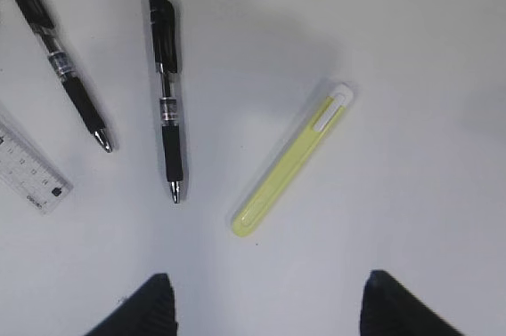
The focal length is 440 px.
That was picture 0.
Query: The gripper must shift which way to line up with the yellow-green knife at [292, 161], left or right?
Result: right
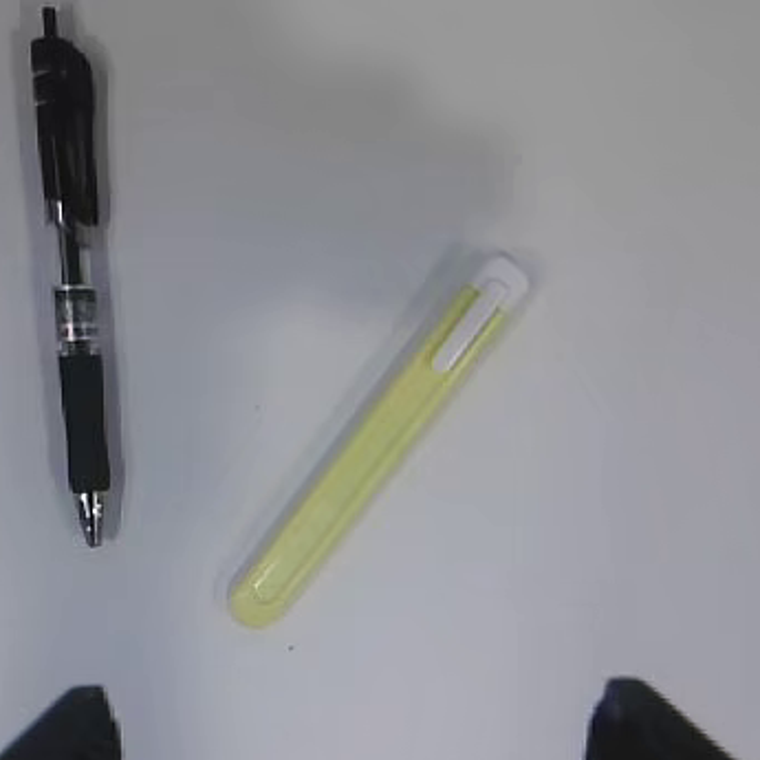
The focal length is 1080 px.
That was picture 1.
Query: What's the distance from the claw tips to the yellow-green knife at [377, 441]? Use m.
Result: 0.191 m
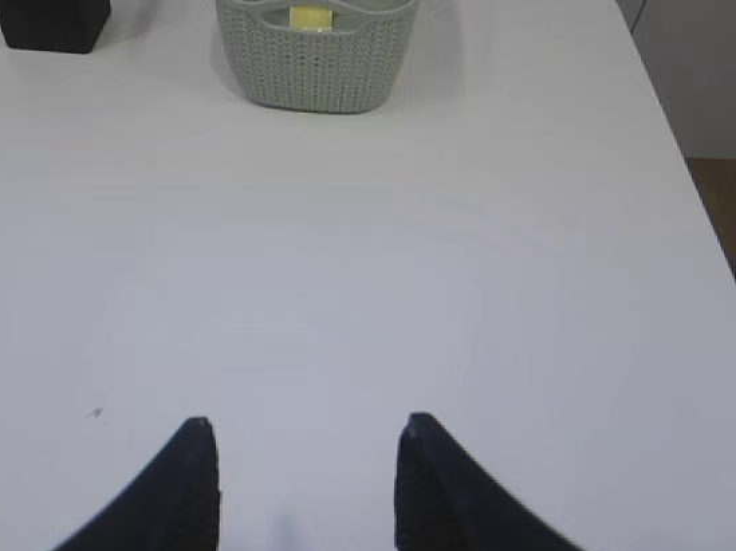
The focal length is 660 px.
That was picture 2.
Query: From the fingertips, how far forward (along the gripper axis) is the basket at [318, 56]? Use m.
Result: 0.407 m
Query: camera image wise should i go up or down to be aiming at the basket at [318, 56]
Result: up
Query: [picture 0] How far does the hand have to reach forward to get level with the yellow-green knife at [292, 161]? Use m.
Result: 0.186 m
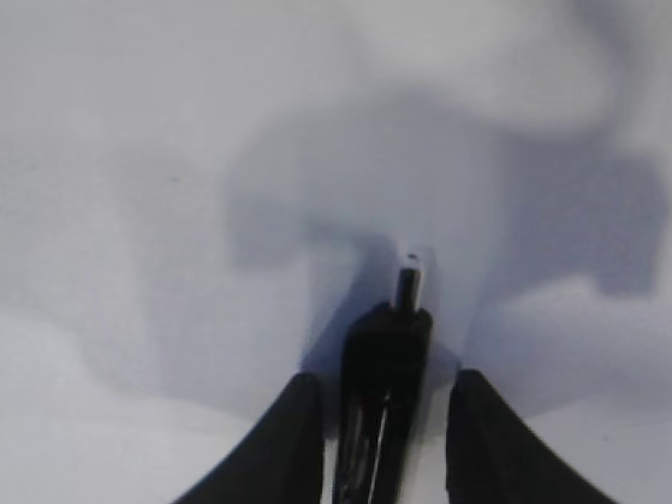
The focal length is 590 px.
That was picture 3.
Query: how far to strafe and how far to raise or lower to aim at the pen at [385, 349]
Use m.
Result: right by 0.001 m / up by 0.015 m
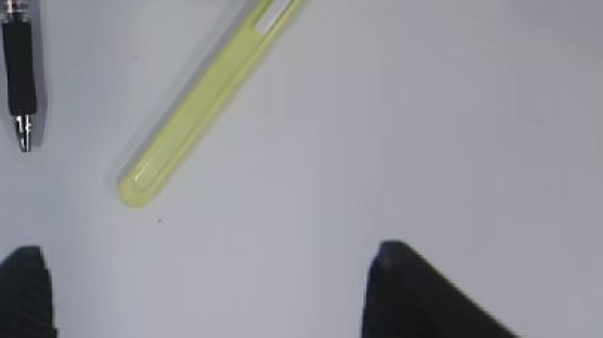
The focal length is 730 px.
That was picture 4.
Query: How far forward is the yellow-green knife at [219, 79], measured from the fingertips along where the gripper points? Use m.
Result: 0.186 m
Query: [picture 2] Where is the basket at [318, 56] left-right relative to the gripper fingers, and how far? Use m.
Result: right by 0.019 m
